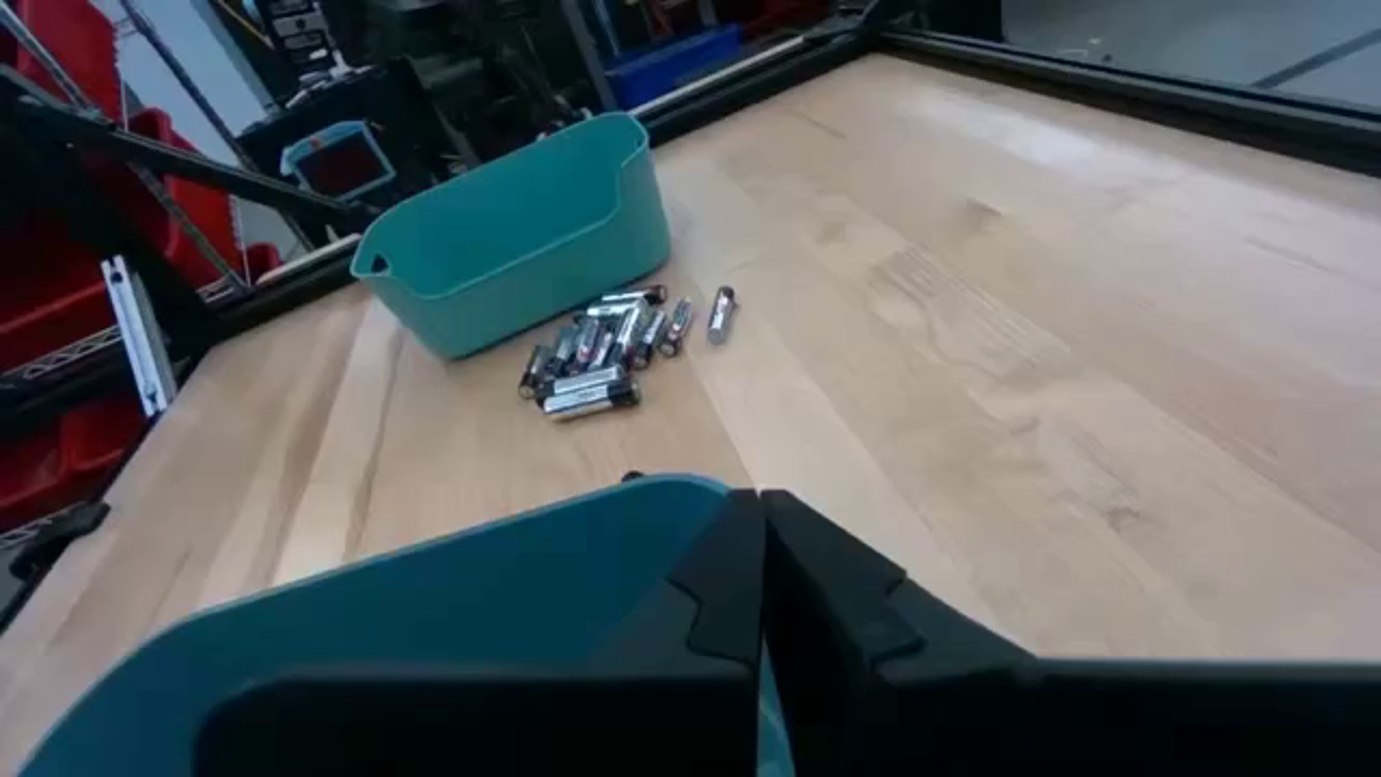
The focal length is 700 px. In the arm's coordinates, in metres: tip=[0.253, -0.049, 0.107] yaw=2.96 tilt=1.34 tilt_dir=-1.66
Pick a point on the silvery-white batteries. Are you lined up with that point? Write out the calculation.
Silvery-white batteries: at (600, 352)
Spot straight below the gripper: below the image
Offset right in the image ≈ -0.105 m
Offset up in the image ≈ 0.254 m
Image right, in the arm's axes = (cos(yaw), sin(yaw)) = (cos(2.96), sin(2.96)) = (-0.984, 0.181)
Image up, in the arm's axes = (-sin(yaw), cos(yaw)) = (-0.181, -0.984)
Move = offset right × image right + offset up × image up = -0.105 × (-0.984, 0.181) + 0.254 × (-0.181, -0.984) = (0.057, -0.269) m
Target = tip + move = (0.253, -0.049) + (0.057, -0.269) = (0.310, -0.318) m
Length of the move = √(0.057² + (-0.269)²) = 0.275 m
Lined up (within 0.02 m)? 0.275 ≥ 0.02, so no
